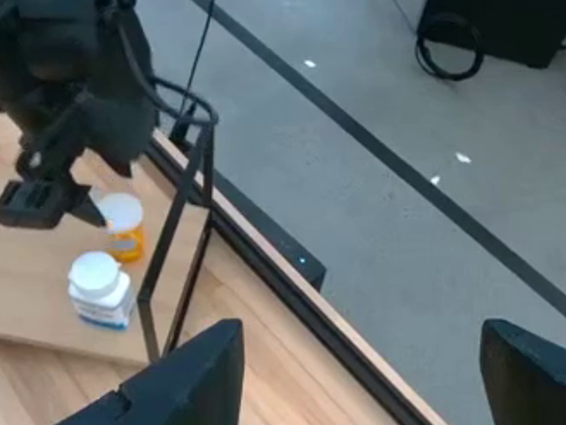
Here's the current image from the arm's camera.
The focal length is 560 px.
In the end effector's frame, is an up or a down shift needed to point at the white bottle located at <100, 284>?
down
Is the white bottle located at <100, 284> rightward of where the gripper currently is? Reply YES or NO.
NO
